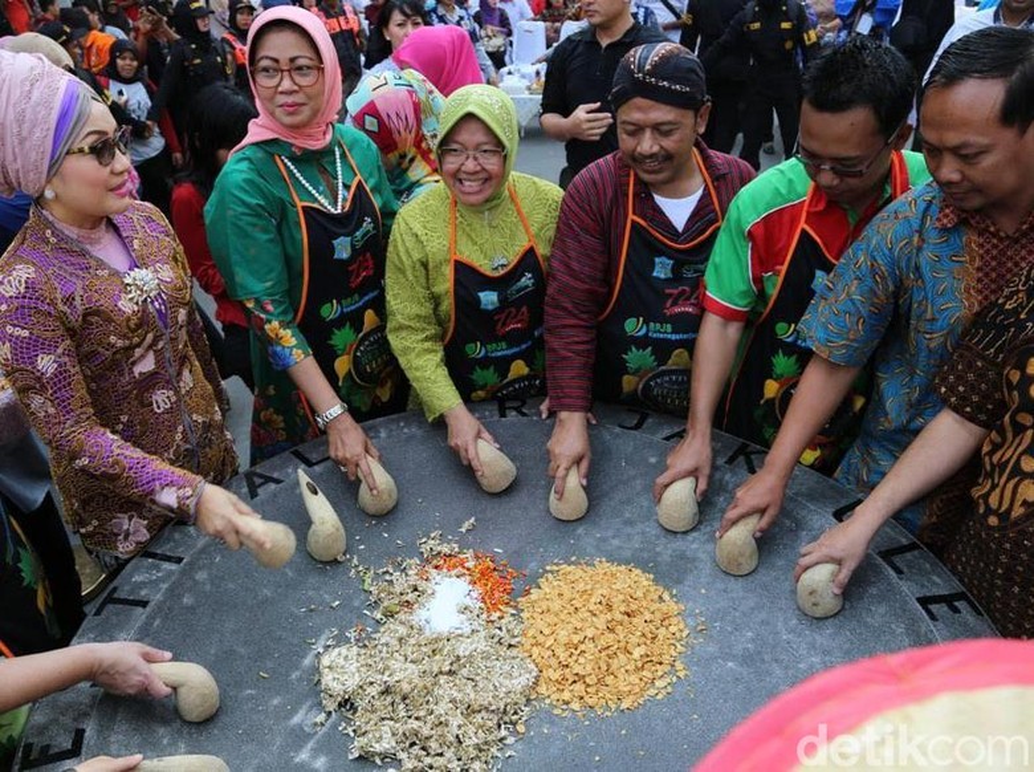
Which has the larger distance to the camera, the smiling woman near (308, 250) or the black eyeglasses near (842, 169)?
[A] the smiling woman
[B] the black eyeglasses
[A] the smiling woman
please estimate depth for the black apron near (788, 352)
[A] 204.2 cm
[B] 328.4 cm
[A] 204.2 cm
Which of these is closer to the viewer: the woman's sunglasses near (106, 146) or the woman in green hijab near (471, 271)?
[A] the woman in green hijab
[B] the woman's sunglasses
[B] the woman's sunglasses
